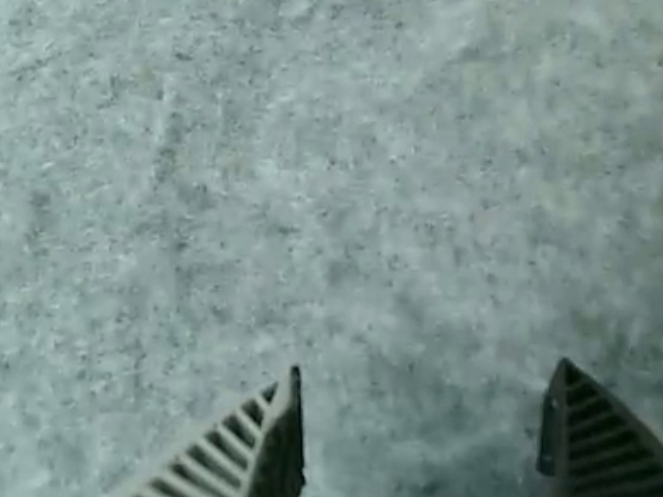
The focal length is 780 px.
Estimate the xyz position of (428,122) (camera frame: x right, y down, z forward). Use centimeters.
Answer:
(2.0, -2.6, 16.0)

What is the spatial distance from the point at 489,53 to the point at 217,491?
0.343ft

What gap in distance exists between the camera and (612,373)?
0.475ft

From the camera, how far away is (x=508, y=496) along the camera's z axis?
5.67 inches

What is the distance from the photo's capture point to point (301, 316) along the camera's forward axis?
156mm

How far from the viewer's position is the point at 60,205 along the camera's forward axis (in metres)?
0.167

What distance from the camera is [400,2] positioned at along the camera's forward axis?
0.546 feet

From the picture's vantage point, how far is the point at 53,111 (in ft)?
0.559

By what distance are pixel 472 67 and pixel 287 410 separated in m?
0.082

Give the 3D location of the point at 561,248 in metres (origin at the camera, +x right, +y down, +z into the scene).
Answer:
(0.045, 0.000, 0.151)

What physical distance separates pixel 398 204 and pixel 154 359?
0.058m

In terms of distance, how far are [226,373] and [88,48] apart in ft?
0.250

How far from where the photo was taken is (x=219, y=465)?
0.100 metres

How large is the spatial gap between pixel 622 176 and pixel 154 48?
101 millimetres

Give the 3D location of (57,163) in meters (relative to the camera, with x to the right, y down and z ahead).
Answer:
(-0.059, -0.018, 0.170)

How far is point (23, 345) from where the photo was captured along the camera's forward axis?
16.3 cm

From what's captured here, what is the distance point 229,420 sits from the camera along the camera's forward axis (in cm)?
10.9

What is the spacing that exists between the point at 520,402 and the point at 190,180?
8.1 centimetres
